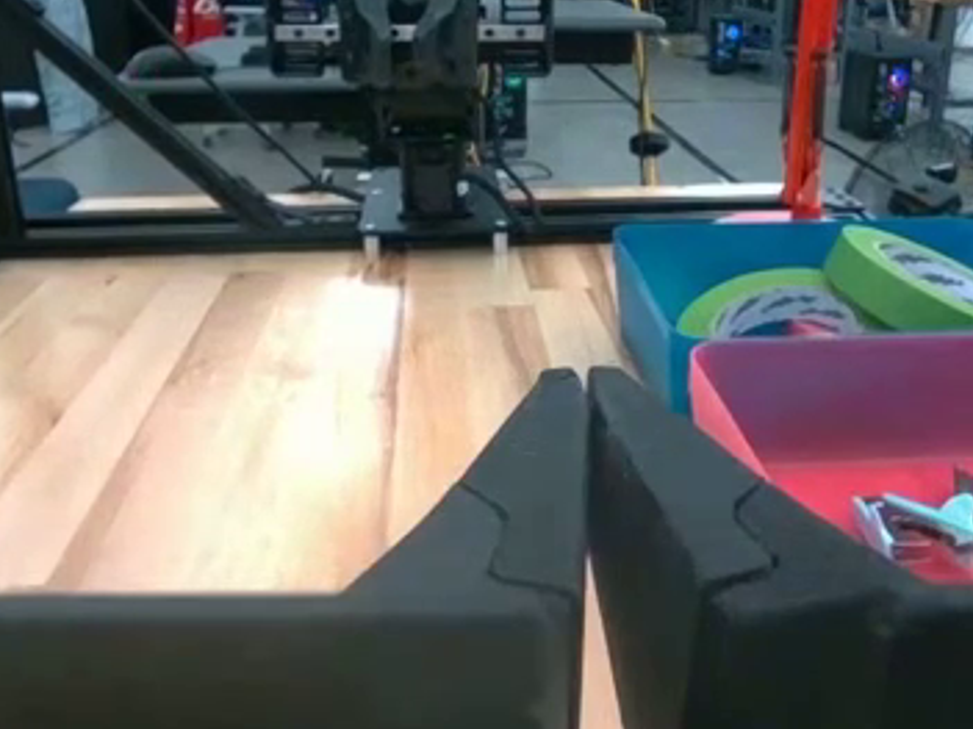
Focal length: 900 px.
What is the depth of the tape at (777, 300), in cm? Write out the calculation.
Physical span ≈ 8.7 cm
Edge pixels: (688, 305), (840, 301)
Span in the image = √((840 - 688)² + (305 - 301)²) = 152 px
Distance = focal length × physical span / span in the image = 900 × 8.7 / 152 = 51.5 cm
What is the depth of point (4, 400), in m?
0.510
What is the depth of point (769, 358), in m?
0.426
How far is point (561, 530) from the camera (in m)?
0.066
